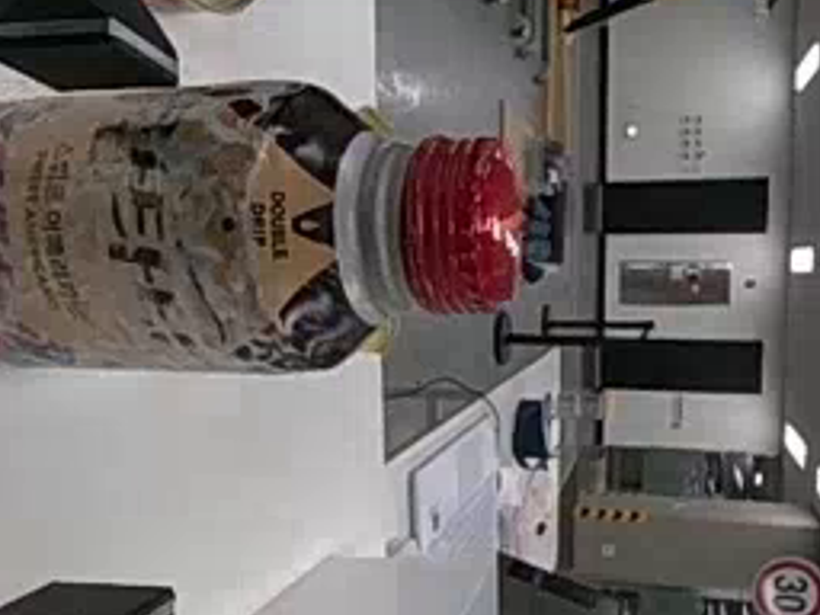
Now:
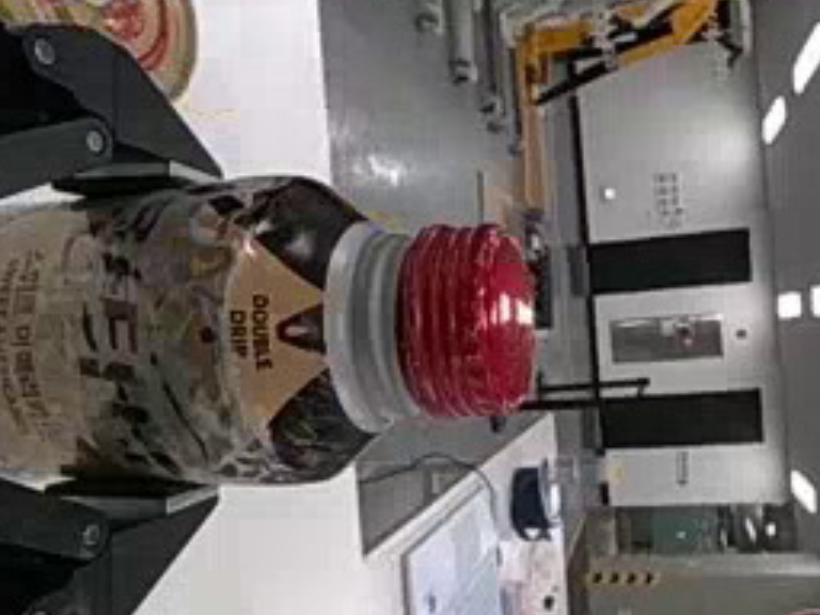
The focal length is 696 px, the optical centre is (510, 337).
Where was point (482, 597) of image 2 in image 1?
[481, 517]
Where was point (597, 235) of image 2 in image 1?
[614, 173]
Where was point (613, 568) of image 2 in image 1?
[600, 505]
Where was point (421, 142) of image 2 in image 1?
[445, 63]
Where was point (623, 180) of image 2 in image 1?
[646, 119]
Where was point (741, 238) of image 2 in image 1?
[760, 188]
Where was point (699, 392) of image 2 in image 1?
[702, 339]
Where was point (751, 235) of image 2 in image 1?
[770, 185]
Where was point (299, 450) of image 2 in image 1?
moved
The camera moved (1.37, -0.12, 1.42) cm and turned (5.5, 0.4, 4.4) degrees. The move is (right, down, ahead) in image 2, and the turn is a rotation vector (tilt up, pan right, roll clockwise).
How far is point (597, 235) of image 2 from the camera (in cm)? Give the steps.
Match in image 1: (614, 173)
Lens distortion: small
With the camera's turn undone = (614, 173) rotated by (-5.5, -0.4, -4.4) degrees = (597, 235)
Disparity in x = 597 - 597 = 0 px, too small to triangulate
Depth by eye ≈ 998.2 cm
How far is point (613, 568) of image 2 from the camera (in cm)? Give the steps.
Match in image 1: (600, 505)
Lens distortion: small
With the camera's turn undone = (600, 505) rotated by (-5.5, -0.4, -4.4) degrees = (613, 570)
Disparity in y = 570 - 568 = 2 px, too small to triangulate
Depth by eye ≈ 781.4 cm
